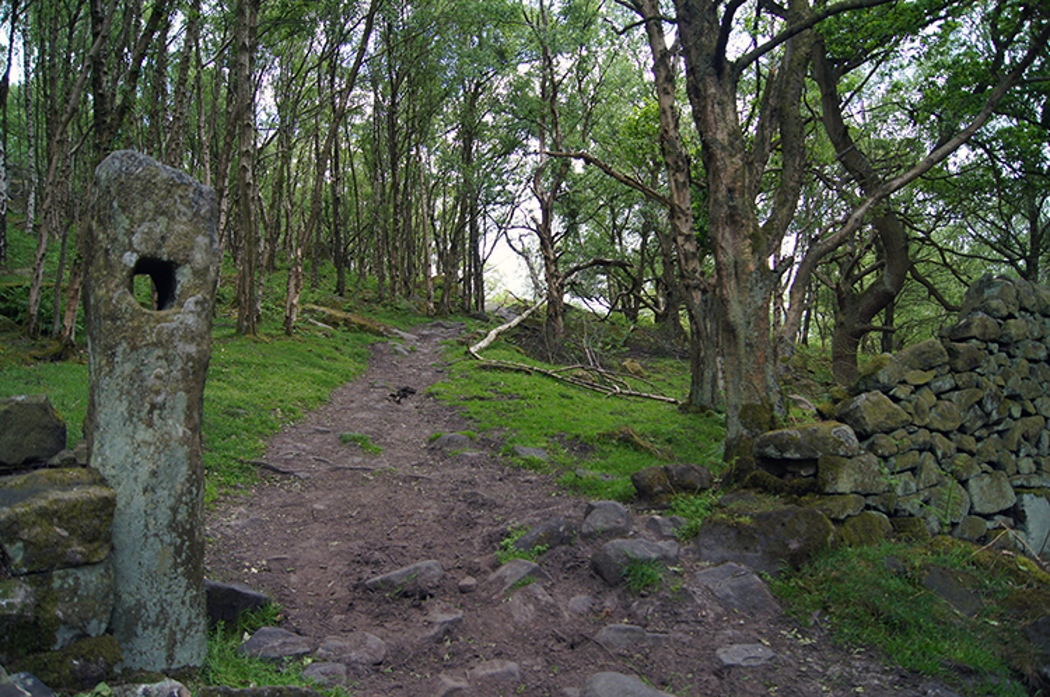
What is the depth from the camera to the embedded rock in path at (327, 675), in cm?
415.6
